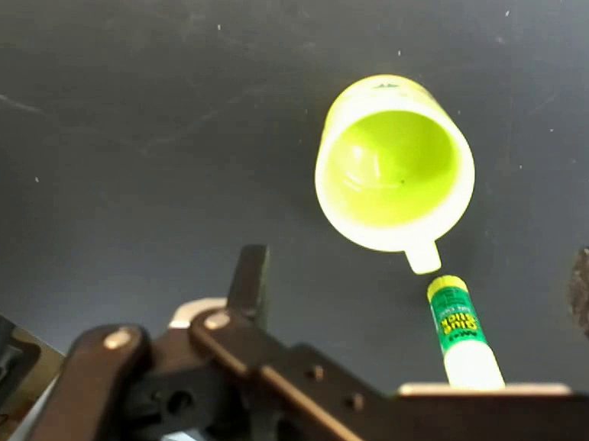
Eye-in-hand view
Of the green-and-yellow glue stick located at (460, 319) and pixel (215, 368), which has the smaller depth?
Pixel (215, 368)
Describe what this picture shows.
A robot gripper is over a dark surface where a yellow mug lies on its side near a glue stick.
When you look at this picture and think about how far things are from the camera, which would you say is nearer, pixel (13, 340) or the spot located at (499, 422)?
The spot located at (499, 422)
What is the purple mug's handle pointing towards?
The mug is yellow rather than purple, and its handle points towards the glue stick.
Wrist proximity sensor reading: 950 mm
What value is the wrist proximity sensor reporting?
The wrist proximity sensor is reporting 950 mm.
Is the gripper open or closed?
It looks open.
